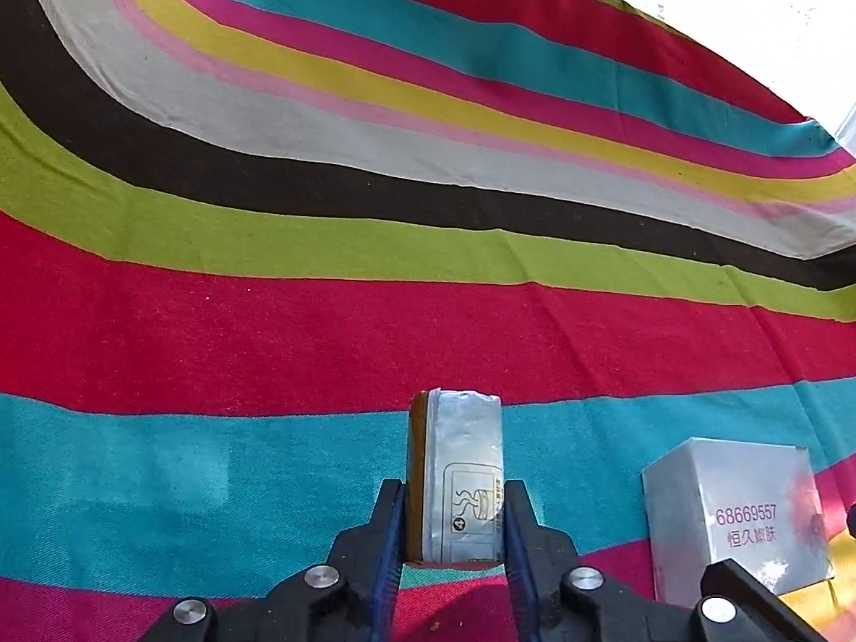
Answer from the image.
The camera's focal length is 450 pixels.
Which half of the photo, left or right, would you crop off to get rid of the part of the silver box at (720, 500)? -> Right
Is the silver box at (720, 500) farther from the left or right edge of the photo? -> Left
